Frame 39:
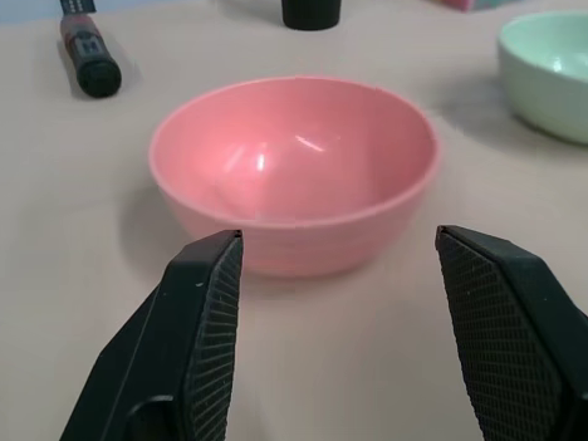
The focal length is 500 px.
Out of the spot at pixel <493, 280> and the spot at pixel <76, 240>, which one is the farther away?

the spot at pixel <76, 240>

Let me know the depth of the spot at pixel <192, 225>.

21.8 cm

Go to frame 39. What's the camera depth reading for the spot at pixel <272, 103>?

29.3 cm

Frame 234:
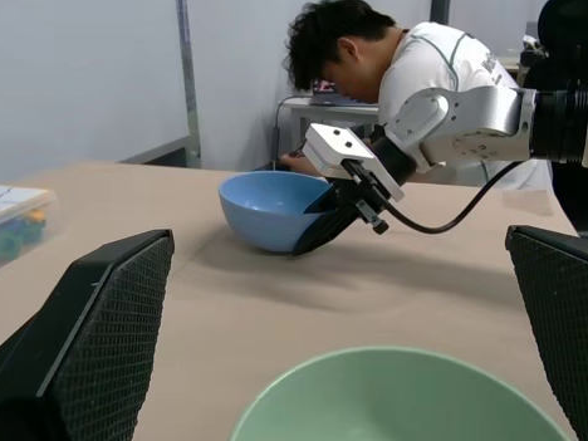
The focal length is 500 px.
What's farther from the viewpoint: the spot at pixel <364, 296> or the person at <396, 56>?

the person at <396, 56>

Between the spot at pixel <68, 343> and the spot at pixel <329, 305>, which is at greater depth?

the spot at pixel <329, 305>

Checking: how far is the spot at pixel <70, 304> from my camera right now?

6.8 cm

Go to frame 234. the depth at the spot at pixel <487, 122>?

38.3 cm

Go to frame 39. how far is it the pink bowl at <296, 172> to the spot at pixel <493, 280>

22.6 cm

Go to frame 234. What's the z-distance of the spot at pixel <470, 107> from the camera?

39.6 cm

